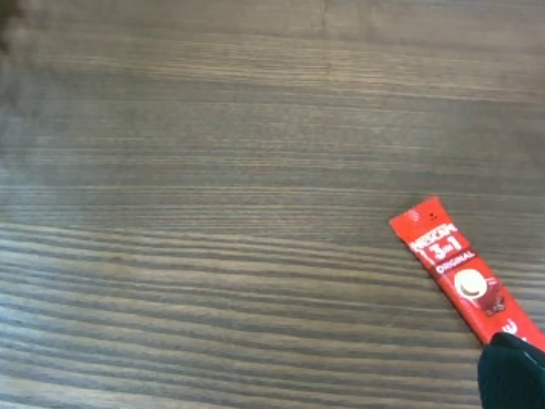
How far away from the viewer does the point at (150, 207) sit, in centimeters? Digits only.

28.6

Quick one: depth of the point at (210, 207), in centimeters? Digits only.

29.1

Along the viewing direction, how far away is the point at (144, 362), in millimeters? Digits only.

243

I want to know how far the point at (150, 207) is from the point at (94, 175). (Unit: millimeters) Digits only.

41

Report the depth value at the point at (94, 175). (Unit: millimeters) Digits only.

291

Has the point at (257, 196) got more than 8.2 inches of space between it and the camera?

yes

